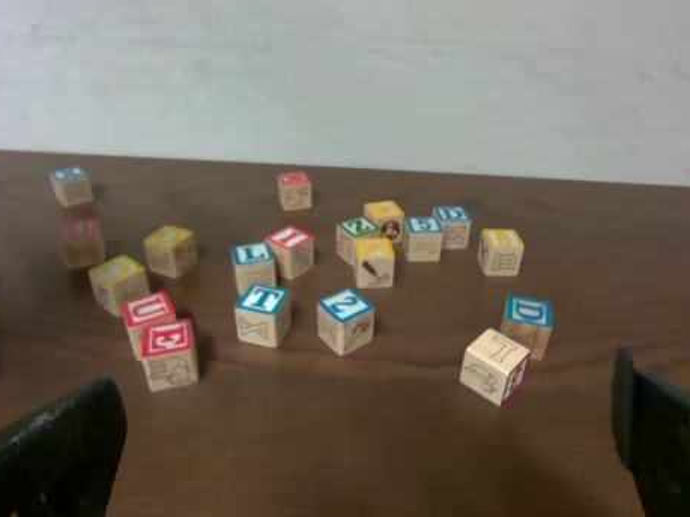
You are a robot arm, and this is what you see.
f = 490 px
How far forward must the end effector still travel before its fingertips come level with the red-lettered cube near (149, 311) in cm?
Answer:
Approximately 20.5 cm.
The red-lettered cube near (149, 311), relative to the gripper: left side or right side?
Answer:
Left.
